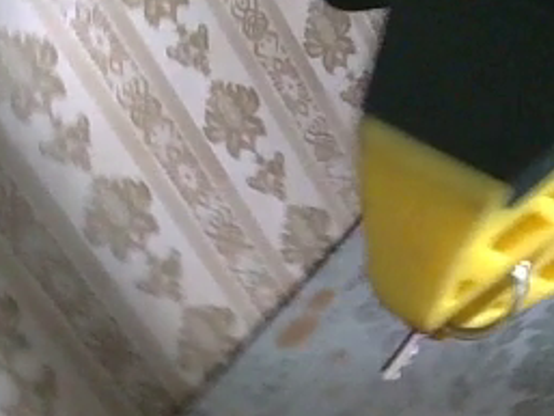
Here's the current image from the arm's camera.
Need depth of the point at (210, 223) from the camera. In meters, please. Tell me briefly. About 0.728 m.
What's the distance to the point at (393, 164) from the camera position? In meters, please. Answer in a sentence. It's roughly 0.151 m from the lens.
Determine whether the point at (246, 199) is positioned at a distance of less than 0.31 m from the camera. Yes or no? No
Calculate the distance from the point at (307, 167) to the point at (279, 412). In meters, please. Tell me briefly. Straight line: 0.257 m.
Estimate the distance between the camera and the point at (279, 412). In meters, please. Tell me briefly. About 0.624 m.
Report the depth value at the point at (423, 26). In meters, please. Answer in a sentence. That's 0.155 m.
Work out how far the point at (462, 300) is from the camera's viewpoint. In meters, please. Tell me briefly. Roughly 0.155 m from the viewpoint.
